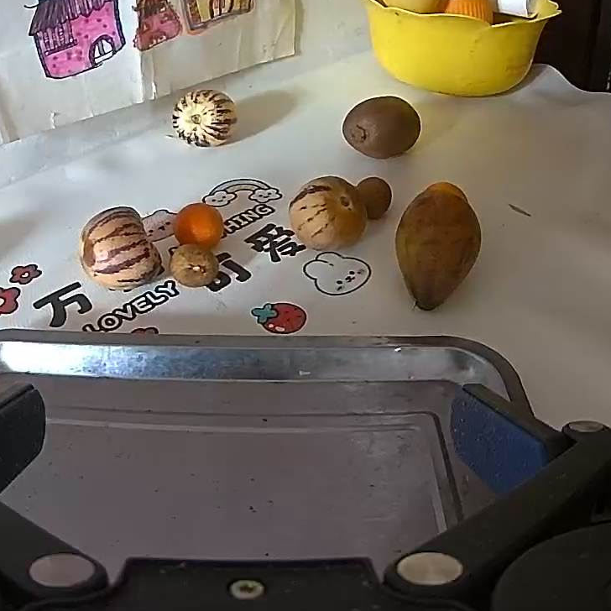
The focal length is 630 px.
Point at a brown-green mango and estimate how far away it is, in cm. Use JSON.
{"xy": [436, 247], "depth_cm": 35.0}
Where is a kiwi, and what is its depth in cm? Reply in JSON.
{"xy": [381, 127], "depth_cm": 48.2}
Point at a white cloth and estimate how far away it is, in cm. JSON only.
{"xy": [577, 198], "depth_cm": 44.9}
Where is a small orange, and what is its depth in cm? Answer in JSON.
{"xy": [201, 223], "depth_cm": 40.6}
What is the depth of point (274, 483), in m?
0.28
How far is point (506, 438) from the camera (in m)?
0.10
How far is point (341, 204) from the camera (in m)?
0.39
